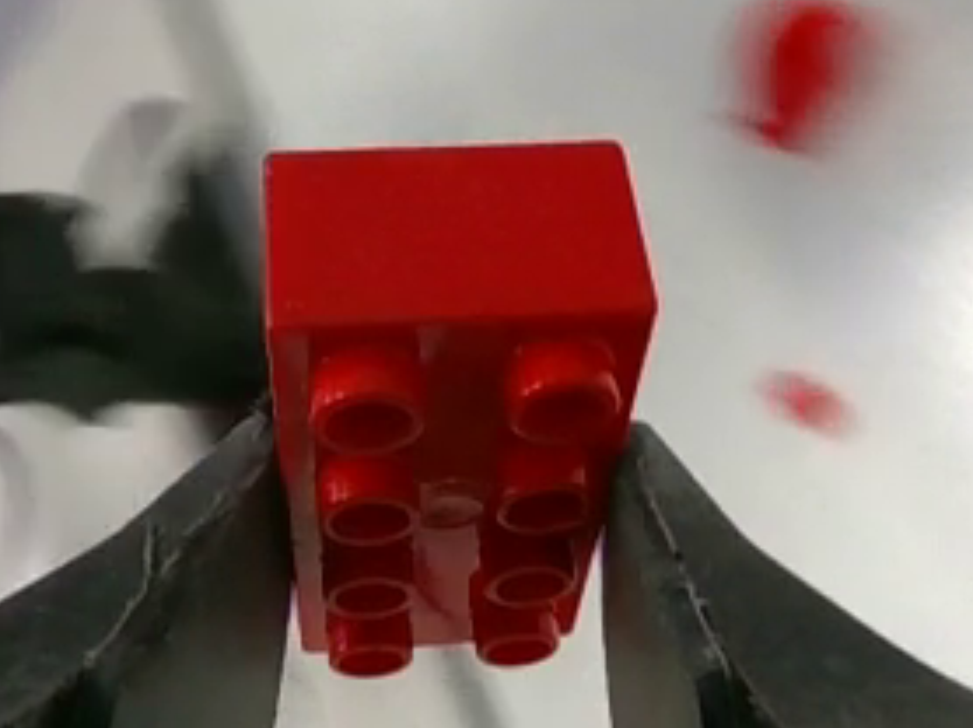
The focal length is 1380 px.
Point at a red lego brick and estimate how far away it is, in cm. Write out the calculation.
Pixel: (456, 288)
Endpoints: (276, 414), (630, 404)
Size in the image = sqrt((630 - 276)^2 + (414 - 404)^2) = 354 px
Real size: about 3.1 cm
Distance = focal length * real size / size in the image = 1380 * 3.1 / 354 = 12.1 cm
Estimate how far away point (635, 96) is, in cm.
48.1
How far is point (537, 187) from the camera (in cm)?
11.6
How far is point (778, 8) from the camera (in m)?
0.443
